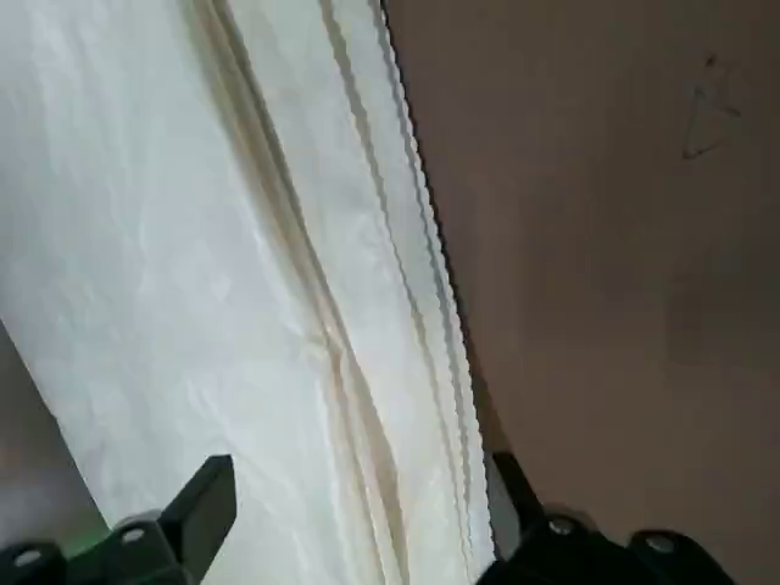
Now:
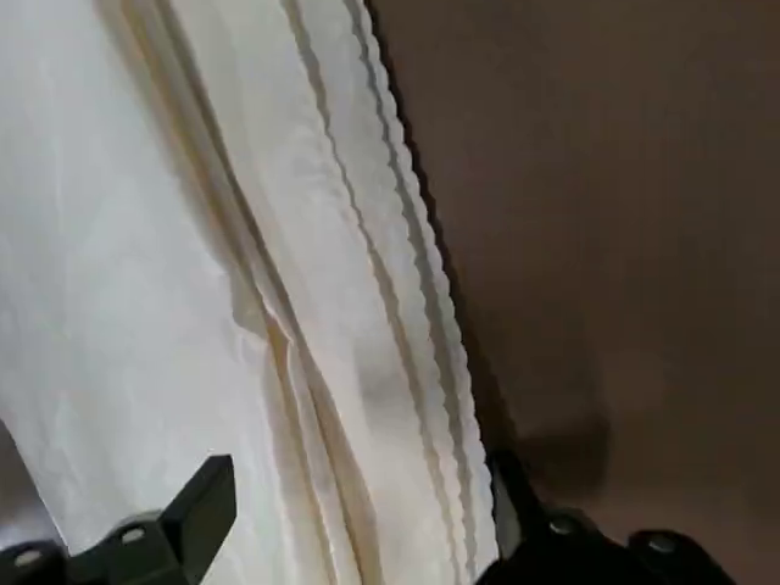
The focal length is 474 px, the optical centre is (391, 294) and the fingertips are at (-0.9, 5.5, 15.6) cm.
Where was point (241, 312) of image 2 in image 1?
[310, 332]
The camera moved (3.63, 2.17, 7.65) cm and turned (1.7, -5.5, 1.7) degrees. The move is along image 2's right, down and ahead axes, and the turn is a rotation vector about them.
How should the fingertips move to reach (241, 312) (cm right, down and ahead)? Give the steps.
Match in image 1: (310, 332)
Lens distortion: small
Without the rotation = (310, 332) rotated by (-1.7, 5.5, -1.7) degrees = (357, 347)
Parallax in x = 357 − 241 = 116 px
Pixels from centre = 357 − 391 = -34 px
Depth = (focal length × move right − pixels from centre × move ahead) ÷ parallax = (474 × 3.63 − (-34) × 7.65) ÷ 116 = (1720.62 − (-260.1)) ÷ 116 = 1980.72 ÷ 116 = 17.1 cm
Right of the camera = (x − centre x) × depth ÷ focal length = (241 − 391) × 17.1 ÷ 474 = -5.4 cm
Down from the camera = (y − centre y) × depth ÷ focal length = (312 − 294) × 17.1 ÷ 474 = 0.6 cm
From the fingertips = (right, down, depth) − fingertips = (-5.4, 0.6, 17.1) − (-0.9, 5.5, 15.6) = (-4.5, -4.9, 1.5) cm
Would closing now pinch that exact spot? no
